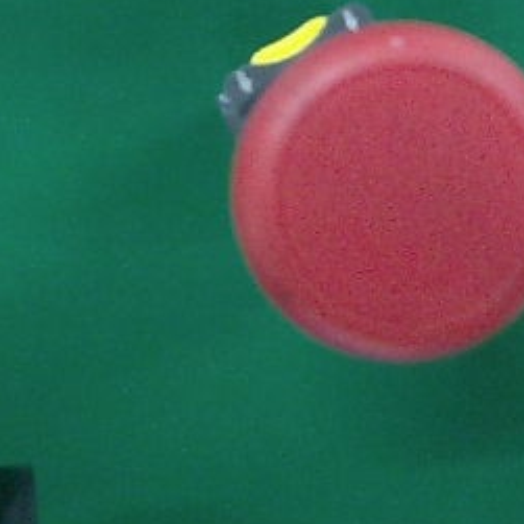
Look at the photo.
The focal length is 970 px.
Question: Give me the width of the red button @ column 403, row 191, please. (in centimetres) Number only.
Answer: 5.0

